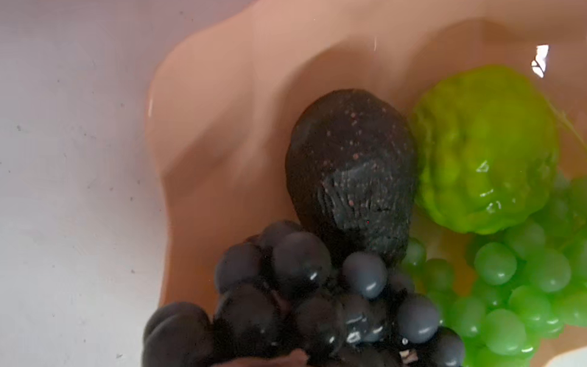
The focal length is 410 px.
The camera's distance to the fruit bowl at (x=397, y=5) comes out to 0.18 m.
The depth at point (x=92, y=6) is 0.19 m.
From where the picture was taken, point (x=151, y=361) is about 0.10 m away.
